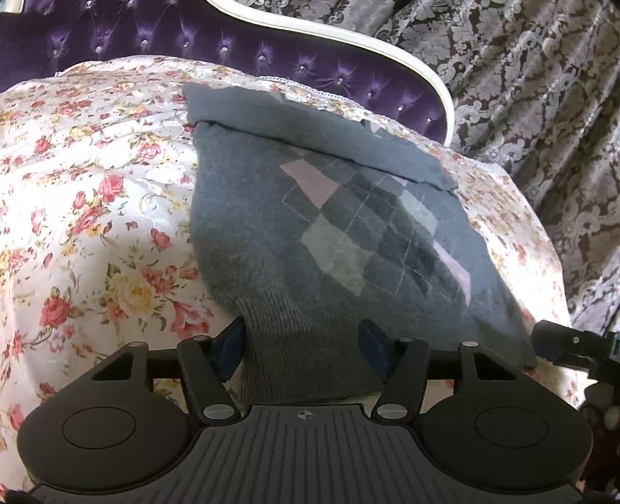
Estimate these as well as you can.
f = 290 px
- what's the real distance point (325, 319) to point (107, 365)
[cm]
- approximately 11.9 cm
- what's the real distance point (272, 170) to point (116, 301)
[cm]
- approximately 17.6 cm
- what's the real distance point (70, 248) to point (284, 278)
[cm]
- approximately 14.2 cm
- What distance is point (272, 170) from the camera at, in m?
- approximately 0.258 m
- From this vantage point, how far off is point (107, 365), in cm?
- approximately 7.2 cm
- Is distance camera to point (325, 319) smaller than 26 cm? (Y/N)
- Y
